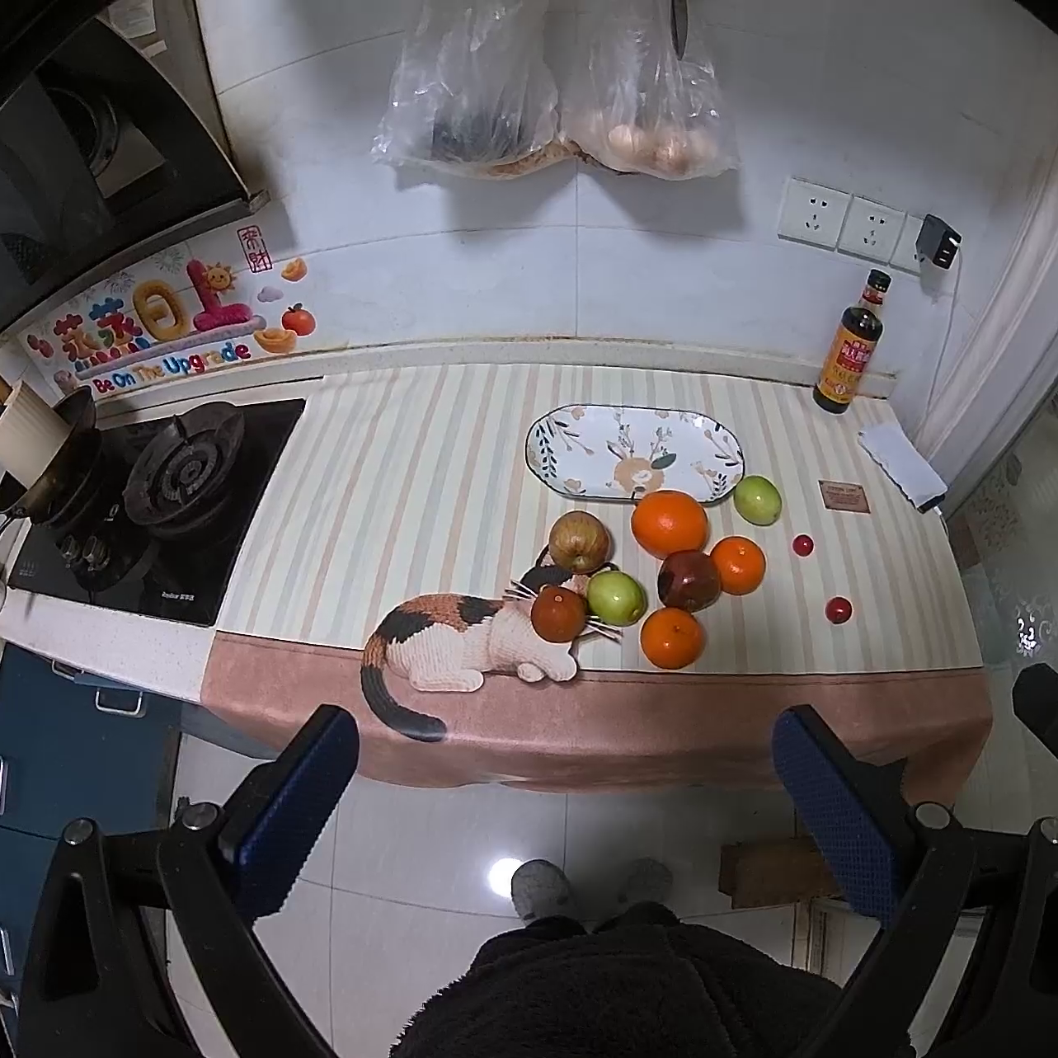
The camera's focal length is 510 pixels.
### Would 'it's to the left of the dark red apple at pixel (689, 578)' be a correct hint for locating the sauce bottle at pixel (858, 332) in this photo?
no

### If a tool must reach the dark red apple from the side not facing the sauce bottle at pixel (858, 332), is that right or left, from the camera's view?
left

